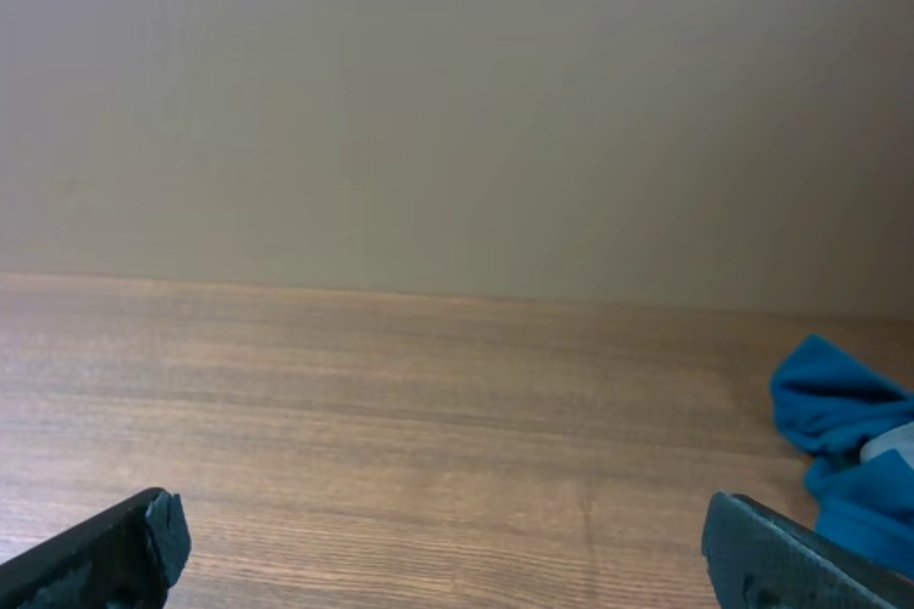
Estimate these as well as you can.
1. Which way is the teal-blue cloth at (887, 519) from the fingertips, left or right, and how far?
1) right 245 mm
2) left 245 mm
1
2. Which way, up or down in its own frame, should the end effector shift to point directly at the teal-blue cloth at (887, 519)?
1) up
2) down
2
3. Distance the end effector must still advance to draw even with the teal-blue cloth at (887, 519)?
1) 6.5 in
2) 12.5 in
1
